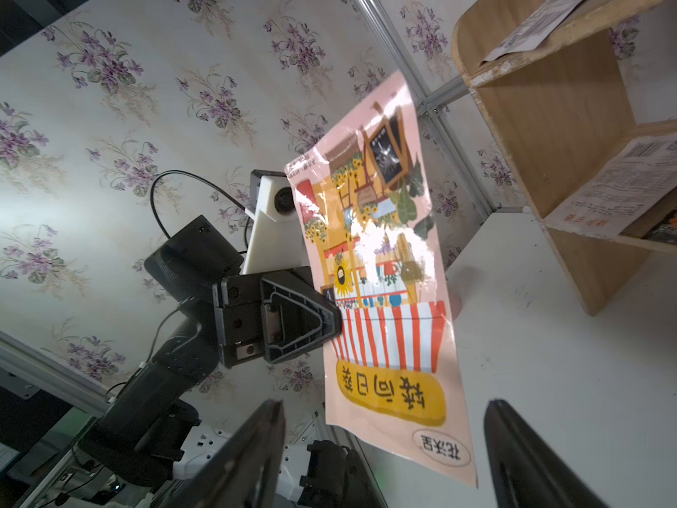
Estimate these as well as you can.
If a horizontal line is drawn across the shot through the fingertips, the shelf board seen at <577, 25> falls above it.
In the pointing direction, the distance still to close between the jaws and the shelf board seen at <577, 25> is 20 centimetres.
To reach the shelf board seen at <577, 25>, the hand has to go right.
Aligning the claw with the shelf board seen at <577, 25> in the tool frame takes 15 centimetres right and 13 centimetres up.
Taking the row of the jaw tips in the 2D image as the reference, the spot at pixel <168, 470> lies below it.
